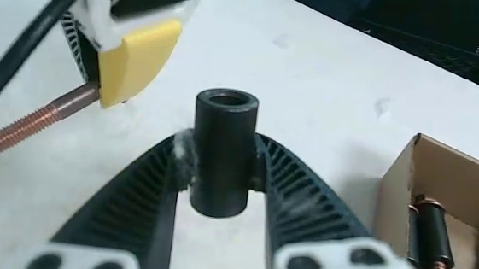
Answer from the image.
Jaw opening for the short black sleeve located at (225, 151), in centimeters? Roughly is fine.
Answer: 2 cm.
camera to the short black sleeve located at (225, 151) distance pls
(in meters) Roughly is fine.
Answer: 0.12 m.
